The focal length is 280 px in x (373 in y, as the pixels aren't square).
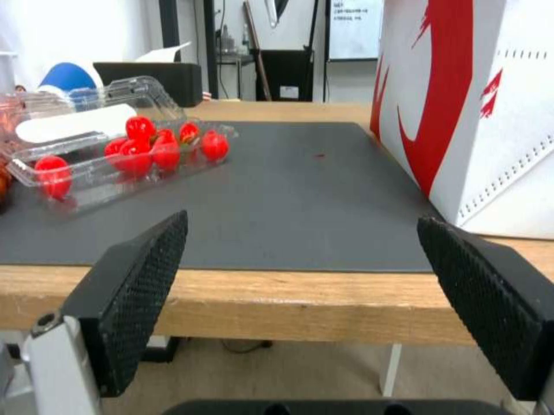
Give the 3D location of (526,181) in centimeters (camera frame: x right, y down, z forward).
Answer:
(17.1, -1.4, 18.9)

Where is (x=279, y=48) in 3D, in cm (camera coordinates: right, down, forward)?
(1.9, -115.5, 268.8)

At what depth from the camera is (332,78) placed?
101.64 inches

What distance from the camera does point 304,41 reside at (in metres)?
2.64

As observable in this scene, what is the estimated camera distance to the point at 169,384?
1021 millimetres

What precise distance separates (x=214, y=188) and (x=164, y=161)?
0.183 ft

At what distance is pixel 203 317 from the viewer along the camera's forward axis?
161 millimetres

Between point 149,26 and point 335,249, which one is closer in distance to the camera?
point 335,249

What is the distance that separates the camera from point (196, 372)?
1058 millimetres

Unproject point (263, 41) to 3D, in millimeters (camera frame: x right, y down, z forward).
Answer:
(-131, -1198, 2683)

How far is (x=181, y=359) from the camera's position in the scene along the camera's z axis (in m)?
1.09

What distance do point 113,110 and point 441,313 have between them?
0.41m

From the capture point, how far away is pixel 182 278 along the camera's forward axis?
172 mm

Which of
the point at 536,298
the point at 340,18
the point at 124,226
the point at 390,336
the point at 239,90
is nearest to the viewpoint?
the point at 536,298

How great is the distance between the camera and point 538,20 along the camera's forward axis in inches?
6.38

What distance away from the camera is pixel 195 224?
0.733 feet

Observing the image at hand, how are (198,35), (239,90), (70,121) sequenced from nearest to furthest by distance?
(70,121), (198,35), (239,90)

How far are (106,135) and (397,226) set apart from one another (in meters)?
0.32

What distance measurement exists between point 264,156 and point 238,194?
10.7cm

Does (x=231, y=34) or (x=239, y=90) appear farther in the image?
(x=231, y=34)

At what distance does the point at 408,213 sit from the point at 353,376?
979 millimetres

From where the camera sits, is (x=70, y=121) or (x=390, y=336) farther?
(x=70, y=121)

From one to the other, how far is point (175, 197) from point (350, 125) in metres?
0.35
